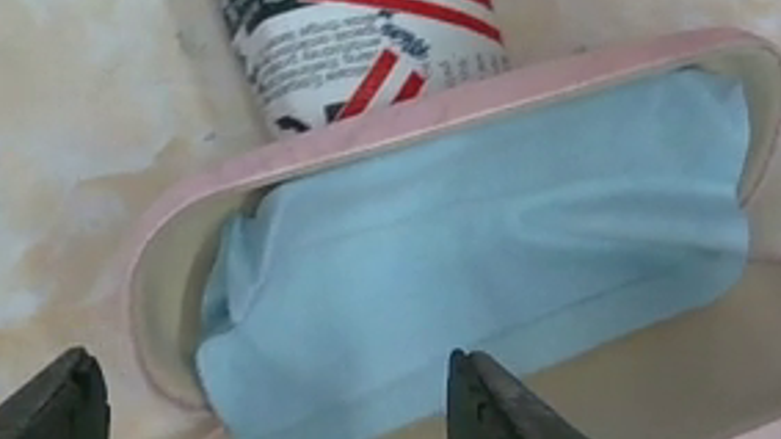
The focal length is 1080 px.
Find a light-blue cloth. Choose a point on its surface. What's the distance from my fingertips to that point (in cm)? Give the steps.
Where the fingertips would meet: at (277, 381), depth ≈ 14.9 cm
Light-blue cloth: at (528, 238), depth ≈ 23.9 cm
Forward = object depth - fingertip depth = 23.9 - 14.9 = 9.0 cm
Right of the fingertips ≈ 5.6 cm
Down from the fingertips ≈ -2.0 cm
Distance = sqrt(forward^2 + right^2 + down^2) = sqrt(9.0^2 + 5.6^2 + (-2.0)^2) = 10.8 cm
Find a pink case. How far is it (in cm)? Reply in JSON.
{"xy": [713, 393], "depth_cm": 22.5}
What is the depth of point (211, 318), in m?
0.228
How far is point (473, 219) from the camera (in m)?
0.234
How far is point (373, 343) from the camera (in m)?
0.235
